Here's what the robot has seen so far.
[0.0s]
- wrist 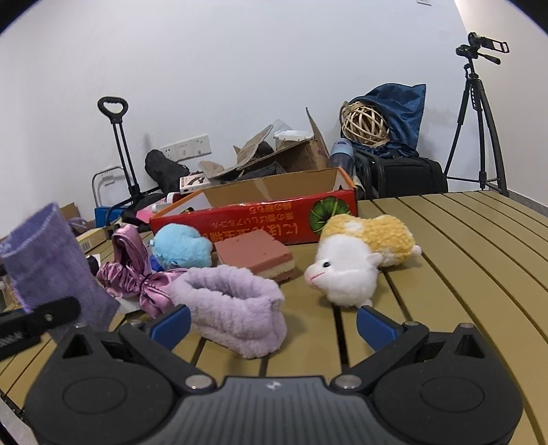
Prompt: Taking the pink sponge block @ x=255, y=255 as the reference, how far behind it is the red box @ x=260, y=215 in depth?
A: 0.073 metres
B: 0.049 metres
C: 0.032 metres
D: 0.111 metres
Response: A: 0.073 metres

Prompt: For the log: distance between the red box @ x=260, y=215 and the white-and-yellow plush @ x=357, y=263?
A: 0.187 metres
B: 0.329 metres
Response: A: 0.187 metres

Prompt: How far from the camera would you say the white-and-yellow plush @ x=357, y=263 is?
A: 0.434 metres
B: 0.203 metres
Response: B: 0.203 metres

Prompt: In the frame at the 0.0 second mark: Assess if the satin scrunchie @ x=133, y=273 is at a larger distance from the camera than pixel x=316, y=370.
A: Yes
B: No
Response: A: Yes

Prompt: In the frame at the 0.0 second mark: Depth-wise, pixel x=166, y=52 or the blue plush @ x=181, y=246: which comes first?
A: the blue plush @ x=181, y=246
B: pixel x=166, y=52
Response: A: the blue plush @ x=181, y=246

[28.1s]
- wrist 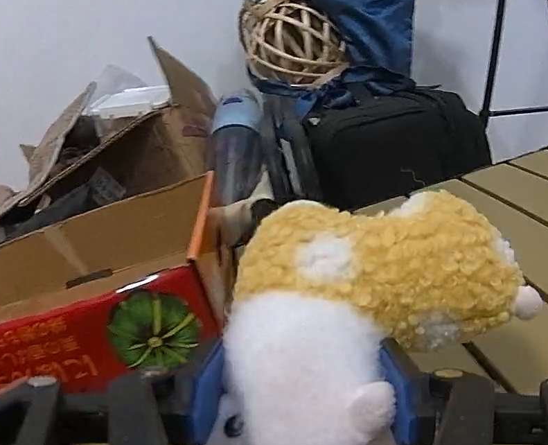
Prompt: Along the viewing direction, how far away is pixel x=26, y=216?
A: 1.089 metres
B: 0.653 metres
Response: B: 0.653 metres

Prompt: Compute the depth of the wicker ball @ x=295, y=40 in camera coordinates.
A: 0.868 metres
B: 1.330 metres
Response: A: 0.868 metres

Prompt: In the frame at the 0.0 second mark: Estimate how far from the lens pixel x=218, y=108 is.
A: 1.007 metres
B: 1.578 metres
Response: A: 1.007 metres

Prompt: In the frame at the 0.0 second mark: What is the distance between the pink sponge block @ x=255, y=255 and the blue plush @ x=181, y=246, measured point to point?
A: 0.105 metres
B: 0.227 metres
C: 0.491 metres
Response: A: 0.105 metres

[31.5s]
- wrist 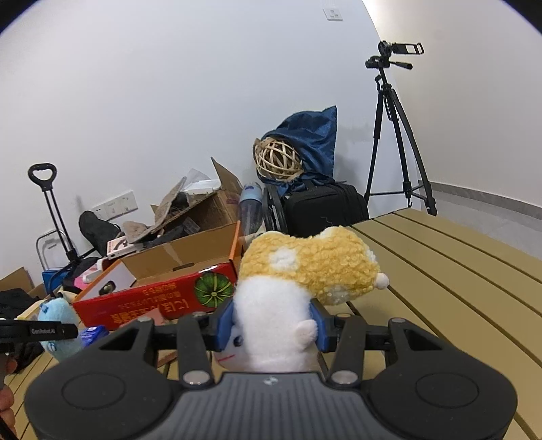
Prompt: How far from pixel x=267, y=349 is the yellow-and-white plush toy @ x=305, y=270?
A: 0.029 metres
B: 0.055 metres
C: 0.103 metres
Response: B: 0.055 metres

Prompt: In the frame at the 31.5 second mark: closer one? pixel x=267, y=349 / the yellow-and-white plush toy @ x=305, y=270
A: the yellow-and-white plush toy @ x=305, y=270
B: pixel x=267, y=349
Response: B: pixel x=267, y=349

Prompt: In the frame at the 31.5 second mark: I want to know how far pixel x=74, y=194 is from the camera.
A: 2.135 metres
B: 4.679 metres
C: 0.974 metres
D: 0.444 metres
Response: C: 0.974 metres

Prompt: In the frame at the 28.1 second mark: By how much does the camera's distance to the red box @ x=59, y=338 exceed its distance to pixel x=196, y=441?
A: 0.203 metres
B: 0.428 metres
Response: A: 0.203 metres

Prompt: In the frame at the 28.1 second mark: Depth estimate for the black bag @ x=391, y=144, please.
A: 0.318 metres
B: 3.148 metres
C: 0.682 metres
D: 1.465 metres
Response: C: 0.682 metres

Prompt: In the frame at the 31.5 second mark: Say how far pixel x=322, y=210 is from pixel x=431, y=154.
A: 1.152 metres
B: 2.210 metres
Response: B: 2.210 metres

